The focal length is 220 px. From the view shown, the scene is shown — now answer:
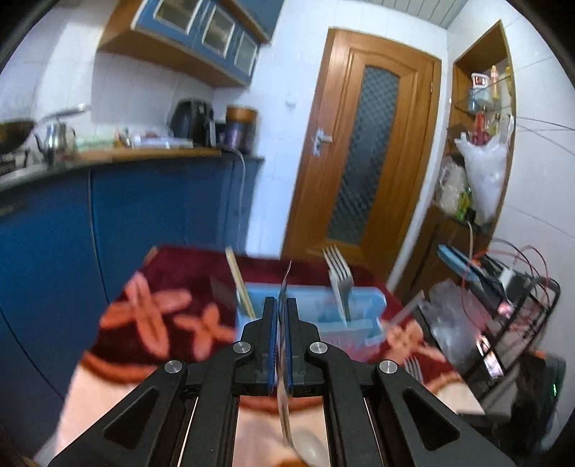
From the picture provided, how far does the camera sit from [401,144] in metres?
1.20

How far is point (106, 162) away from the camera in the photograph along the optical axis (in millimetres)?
433

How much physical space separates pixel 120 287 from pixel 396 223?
1591 millimetres

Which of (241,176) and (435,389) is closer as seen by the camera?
(435,389)

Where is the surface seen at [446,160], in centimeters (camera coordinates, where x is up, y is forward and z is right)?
(50.6, 98.0, 97.2)

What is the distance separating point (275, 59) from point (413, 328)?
177.4 cm

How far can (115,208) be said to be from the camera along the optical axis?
0.53 meters

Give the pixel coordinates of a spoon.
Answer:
(286, 413)

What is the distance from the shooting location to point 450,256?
473 millimetres

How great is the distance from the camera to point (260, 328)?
0.311 ft

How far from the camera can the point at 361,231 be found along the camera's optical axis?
58.01 inches

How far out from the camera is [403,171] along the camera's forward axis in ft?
4.14

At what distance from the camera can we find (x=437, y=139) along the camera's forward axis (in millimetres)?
1108

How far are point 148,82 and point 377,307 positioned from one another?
4.680ft

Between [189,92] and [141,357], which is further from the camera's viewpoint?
[189,92]

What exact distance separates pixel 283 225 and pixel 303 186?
34.9 cm

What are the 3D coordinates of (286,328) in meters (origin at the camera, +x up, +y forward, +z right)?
(-0.037, 0.096, 0.002)

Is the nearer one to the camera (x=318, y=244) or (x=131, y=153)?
(x=131, y=153)
